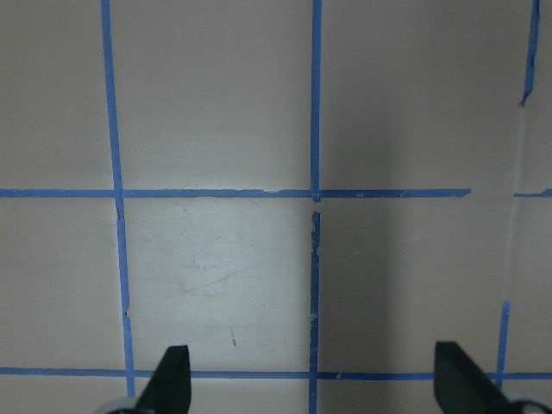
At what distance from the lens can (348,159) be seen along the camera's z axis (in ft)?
1.564

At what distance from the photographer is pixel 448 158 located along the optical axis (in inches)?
18.66

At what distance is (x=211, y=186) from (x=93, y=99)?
171 mm

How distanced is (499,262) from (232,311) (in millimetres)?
339

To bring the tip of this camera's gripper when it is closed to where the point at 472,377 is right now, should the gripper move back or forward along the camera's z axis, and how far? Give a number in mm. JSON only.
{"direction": "back", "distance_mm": 42}

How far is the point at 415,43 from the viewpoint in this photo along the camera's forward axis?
454 mm

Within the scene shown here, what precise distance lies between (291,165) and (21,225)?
0.343 metres

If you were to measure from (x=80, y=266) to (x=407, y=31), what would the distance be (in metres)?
0.484

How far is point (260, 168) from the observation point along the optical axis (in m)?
0.480

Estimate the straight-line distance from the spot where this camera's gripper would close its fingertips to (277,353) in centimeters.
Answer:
38.1

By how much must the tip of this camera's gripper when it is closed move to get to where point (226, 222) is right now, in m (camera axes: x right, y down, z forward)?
(-0.076, -0.040, 0.332)

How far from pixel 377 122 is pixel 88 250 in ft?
1.270

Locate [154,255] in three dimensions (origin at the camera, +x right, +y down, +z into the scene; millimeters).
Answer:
(-155, 59, 500)

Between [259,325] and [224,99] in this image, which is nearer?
[224,99]

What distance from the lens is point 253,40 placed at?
457mm

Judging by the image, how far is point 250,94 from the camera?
1.530ft

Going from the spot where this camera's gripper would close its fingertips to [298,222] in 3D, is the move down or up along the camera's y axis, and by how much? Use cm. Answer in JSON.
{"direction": "up", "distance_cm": 4.0}

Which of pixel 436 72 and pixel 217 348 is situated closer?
pixel 436 72

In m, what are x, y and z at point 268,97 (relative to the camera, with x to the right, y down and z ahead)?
(-0.011, -0.130, 0.466)

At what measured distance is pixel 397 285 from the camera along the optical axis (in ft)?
1.641

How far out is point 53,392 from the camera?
53.4 cm

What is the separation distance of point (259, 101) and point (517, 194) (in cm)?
32.7

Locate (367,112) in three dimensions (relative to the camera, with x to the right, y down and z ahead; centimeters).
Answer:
(10.4, -11.2, 46.7)

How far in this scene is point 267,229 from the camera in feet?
1.615

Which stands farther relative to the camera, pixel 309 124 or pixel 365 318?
pixel 365 318
